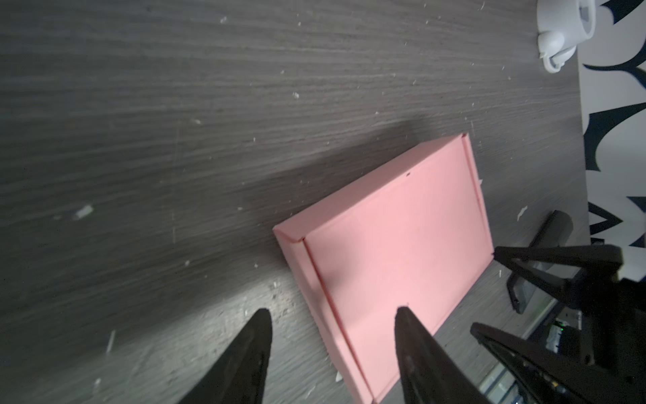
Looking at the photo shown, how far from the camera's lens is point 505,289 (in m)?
0.286

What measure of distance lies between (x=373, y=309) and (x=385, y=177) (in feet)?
0.245

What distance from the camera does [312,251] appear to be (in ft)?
0.357

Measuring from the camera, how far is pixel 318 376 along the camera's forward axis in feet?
0.518

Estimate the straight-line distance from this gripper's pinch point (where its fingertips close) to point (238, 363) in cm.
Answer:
4.0

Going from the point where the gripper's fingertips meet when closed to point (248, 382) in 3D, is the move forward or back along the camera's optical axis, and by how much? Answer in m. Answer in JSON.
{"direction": "back", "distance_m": 0.020}

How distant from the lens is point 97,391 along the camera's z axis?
10.3 centimetres

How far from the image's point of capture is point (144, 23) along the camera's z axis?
0.111m

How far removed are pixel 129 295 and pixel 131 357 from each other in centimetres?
2.8

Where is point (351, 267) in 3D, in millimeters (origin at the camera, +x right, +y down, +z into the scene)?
(11, 37, 120)

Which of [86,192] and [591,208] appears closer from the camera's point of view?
[86,192]

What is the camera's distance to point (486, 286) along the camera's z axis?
26.4cm

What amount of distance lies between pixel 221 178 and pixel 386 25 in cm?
17.3

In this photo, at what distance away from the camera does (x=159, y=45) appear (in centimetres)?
11.4

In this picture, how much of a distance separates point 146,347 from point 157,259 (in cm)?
4.0

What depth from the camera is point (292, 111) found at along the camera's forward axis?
14.8 cm

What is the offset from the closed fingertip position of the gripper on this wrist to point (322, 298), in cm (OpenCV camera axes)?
(-0.4, -0.2, 1.9)

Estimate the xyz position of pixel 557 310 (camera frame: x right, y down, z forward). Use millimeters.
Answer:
(347, 171, 348)

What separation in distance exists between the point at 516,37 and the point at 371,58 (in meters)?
0.266

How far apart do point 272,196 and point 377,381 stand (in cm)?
11.8

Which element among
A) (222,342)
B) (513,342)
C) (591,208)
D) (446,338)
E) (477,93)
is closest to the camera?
(222,342)

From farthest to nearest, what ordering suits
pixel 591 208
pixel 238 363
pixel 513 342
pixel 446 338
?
pixel 591 208
pixel 446 338
pixel 513 342
pixel 238 363

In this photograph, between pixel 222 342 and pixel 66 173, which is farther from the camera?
pixel 222 342

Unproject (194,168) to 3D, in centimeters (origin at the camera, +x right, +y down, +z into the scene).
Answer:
(-7.4, -1.2, 12.1)

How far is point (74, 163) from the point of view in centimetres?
9.9

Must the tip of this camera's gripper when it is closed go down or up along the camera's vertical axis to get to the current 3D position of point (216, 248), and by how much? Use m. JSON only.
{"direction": "up", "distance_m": 0.022}

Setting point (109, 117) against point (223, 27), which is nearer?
point (109, 117)
